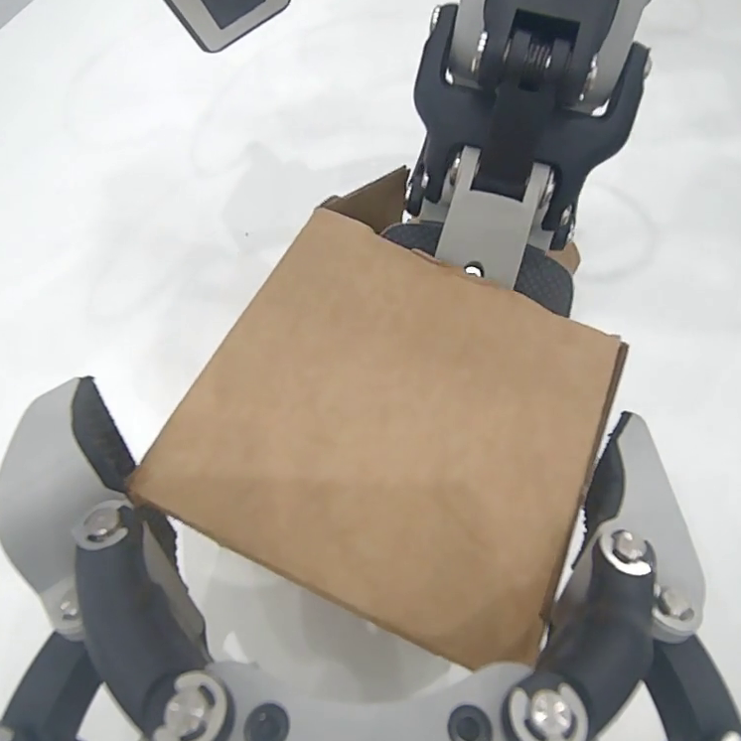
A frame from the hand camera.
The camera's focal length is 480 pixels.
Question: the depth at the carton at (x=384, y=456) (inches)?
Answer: 3.6

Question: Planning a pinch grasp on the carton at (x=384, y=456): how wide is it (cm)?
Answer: 8.0

